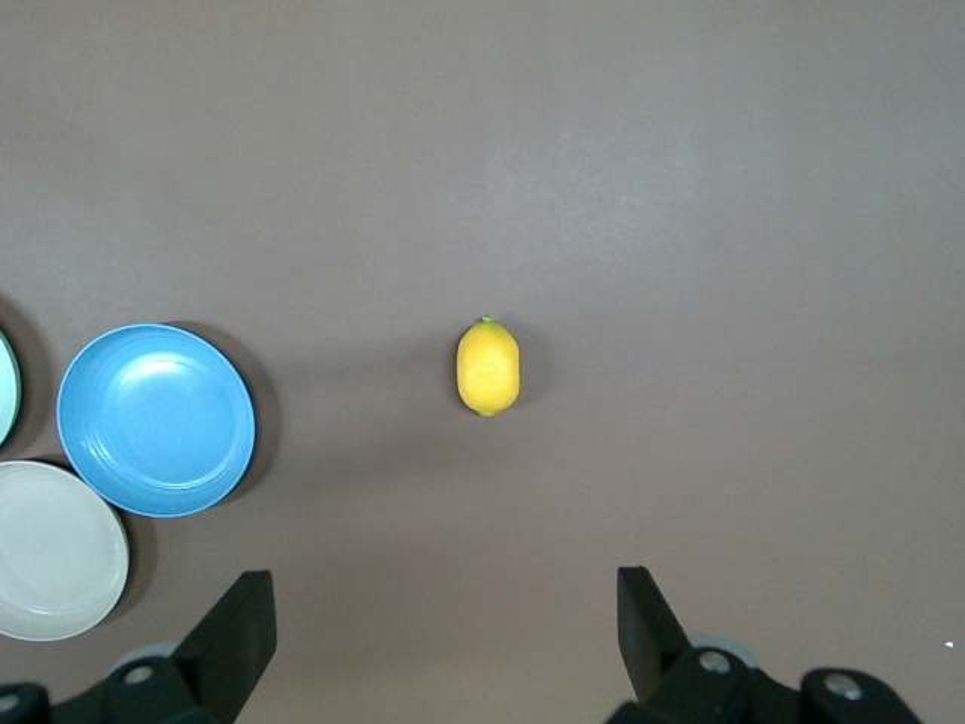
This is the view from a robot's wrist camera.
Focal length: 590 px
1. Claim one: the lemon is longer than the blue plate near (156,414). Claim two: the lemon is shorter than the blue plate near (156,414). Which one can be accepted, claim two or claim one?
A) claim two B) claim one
A
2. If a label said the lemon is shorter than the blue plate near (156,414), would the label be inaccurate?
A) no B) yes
A
